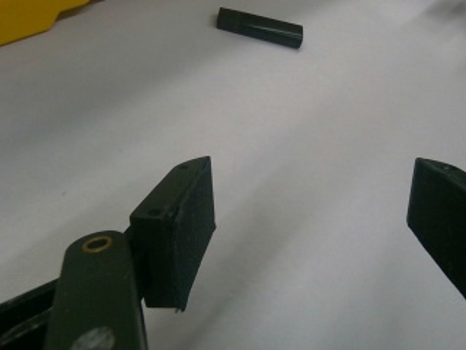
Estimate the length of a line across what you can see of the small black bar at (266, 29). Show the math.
Real size ≈ 6.1 cm
Opposite edges: (217, 17), (302, 38)
Size in the image = √((302 - 217)² + (38 - 17)²) = 88 px
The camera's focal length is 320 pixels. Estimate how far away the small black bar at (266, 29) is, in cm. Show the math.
Distance from the camera = focal length × real size / size in the image = 320 × 6.1 / 88 = 22.2 cm
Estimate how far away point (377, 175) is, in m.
0.190
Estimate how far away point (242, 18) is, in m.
0.220
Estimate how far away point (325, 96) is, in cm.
21.3
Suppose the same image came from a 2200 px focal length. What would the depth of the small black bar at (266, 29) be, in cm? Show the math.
Distance from the camera = focal length × real size / size in the image = 2200 × 6.1 / 88 = 152.5 cm
